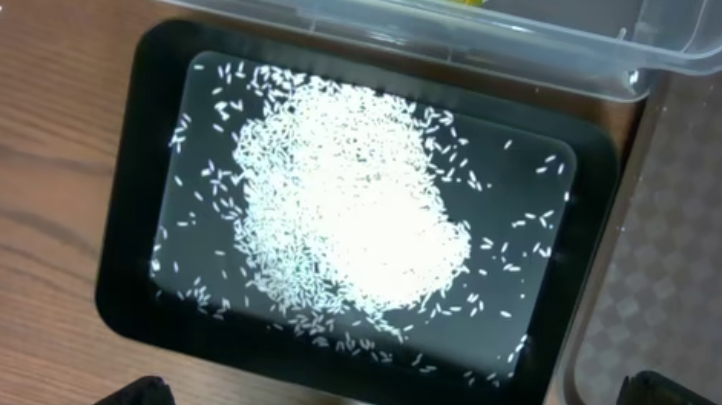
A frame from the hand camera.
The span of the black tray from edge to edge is 7.8 in.
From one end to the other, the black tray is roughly 11.1 in.
